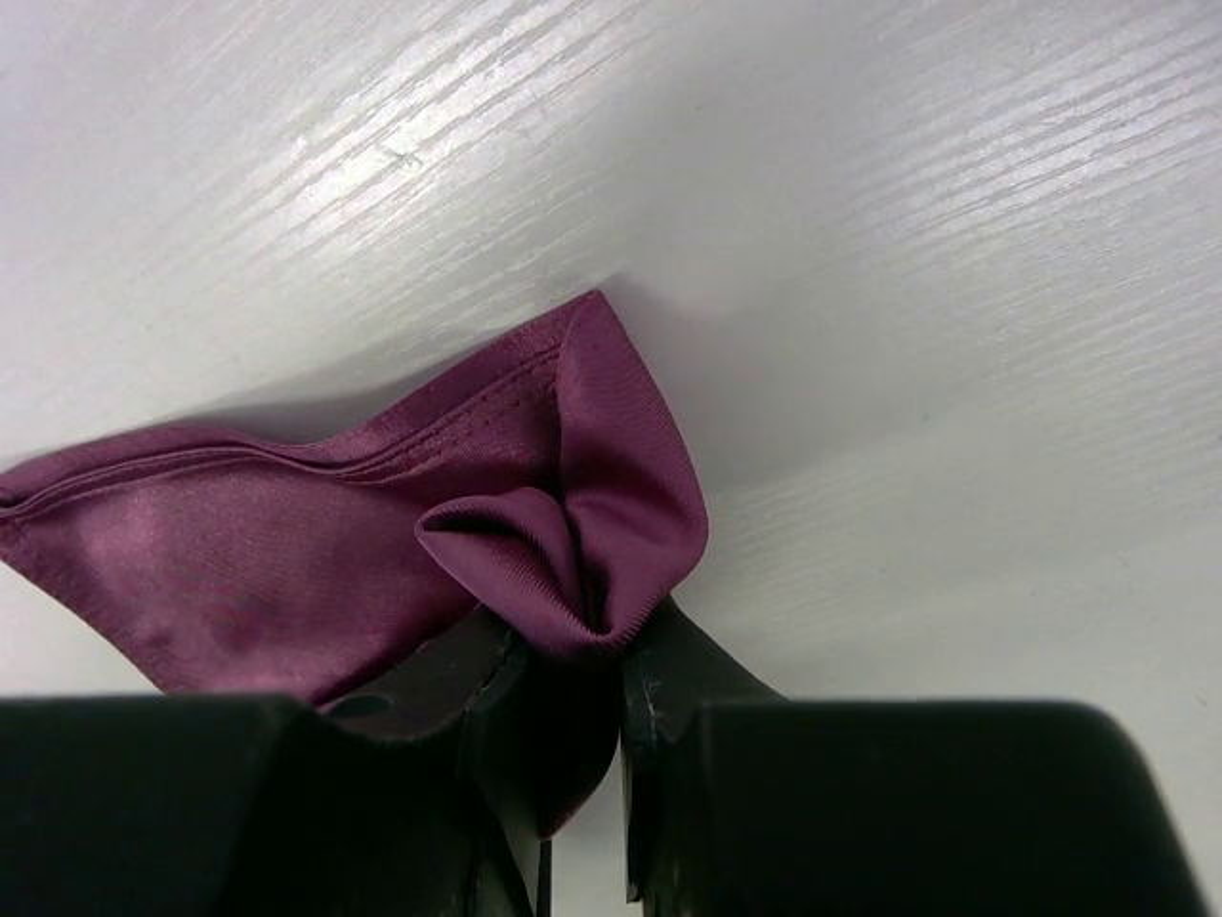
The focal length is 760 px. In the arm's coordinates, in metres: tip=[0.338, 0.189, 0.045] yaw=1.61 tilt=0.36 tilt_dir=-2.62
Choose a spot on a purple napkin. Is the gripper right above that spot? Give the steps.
Purple napkin: at (527, 488)
Spot straight below the gripper: (604, 511)
Gap right in the image ≈ -0.015 m
Gap up in the image ≈ 0.011 m
Image right, in the arm's axes = (cos(yaw), sin(yaw)) = (cos(1.61), sin(1.61)) = (-0.039, 0.999)
Image up, in the arm's axes = (-sin(yaw), cos(yaw)) = (-0.999, -0.039)
Move = gap right × image right + gap up × image up = -0.015 × (-0.039, 0.999) + 0.011 × (-0.999, -0.039) = (-0.010, -0.015) m
New position = tip + move = (0.338, 0.189) + (-0.010, -0.015) = (0.328, 0.174) m
Length of the move = √((-0.010)² + (-0.015)²) = 0.018 m
Lined up (within 0.02 m)? 0.018 < 0.02, so yes
